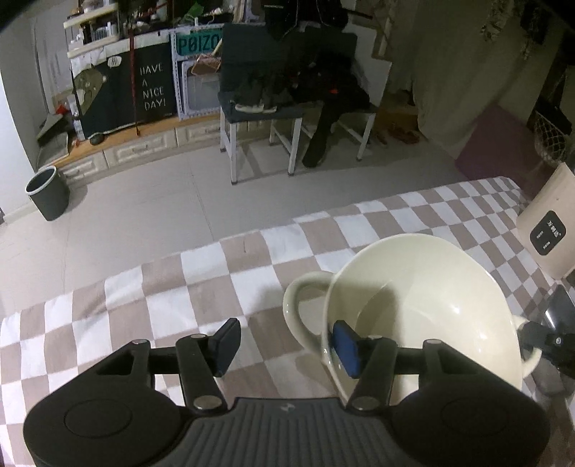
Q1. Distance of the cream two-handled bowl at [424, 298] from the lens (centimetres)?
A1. approximately 20.3 centimetres

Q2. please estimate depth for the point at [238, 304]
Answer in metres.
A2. approximately 0.219 metres

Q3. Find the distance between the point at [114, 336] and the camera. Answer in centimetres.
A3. approximately 18.6 centimetres

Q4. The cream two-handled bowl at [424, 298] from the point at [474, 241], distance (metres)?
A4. approximately 0.179 metres

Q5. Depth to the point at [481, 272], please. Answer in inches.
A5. approximately 7.1 inches

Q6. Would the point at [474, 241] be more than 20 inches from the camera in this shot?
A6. no

